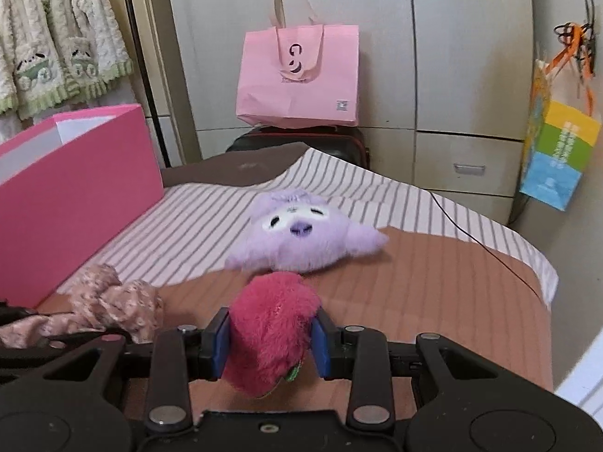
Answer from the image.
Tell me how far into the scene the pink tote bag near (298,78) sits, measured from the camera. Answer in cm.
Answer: 79.1 centimeters
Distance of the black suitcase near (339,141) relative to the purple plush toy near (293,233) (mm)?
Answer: 644 millimeters
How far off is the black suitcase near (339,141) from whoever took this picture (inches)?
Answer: 32.0 inches
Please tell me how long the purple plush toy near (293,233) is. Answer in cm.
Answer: 9.9 centimeters
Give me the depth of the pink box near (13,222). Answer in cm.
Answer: 21.7 centimeters
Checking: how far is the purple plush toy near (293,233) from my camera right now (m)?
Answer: 0.234 meters
